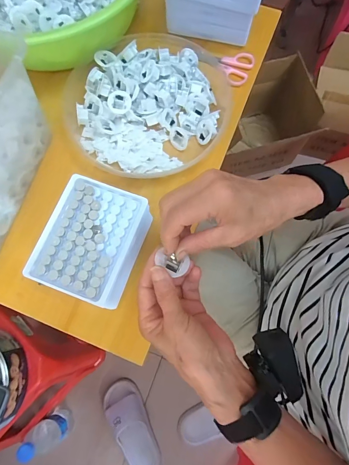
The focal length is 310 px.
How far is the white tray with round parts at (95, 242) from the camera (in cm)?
36.9
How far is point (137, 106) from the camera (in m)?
0.42
